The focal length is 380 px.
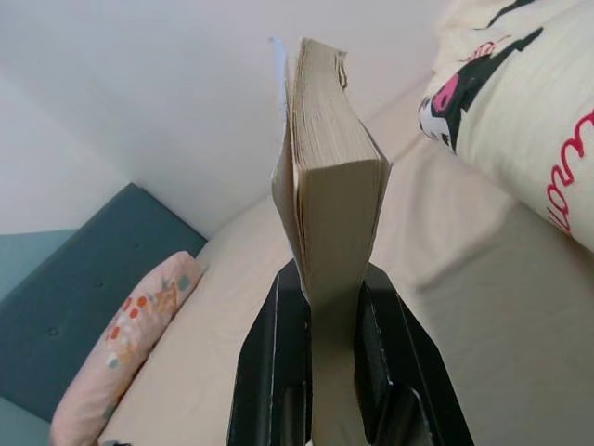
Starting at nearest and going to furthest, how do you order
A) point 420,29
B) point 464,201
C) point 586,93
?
point 586,93 < point 464,201 < point 420,29

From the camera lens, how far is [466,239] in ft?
1.101

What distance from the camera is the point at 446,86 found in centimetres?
40.8

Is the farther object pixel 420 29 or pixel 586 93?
pixel 420 29

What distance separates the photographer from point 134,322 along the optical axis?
1164mm

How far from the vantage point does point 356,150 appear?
0.068 metres

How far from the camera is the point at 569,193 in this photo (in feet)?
0.689

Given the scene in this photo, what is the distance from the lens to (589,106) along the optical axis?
7.30 inches

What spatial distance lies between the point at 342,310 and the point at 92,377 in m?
1.240

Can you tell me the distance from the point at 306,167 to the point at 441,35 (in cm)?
83.9

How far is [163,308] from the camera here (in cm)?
121.3

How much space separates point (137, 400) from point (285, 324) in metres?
0.897

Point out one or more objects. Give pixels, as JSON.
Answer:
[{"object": "teal headboard", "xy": [56, 306]}]

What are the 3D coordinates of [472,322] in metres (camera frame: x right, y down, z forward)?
(0.128, 0.074, 0.270)

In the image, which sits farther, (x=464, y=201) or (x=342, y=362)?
(x=464, y=201)

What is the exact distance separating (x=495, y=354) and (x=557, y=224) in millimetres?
96

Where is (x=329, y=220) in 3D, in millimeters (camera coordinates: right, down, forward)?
(6, 0, 69)

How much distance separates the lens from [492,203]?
0.336 meters
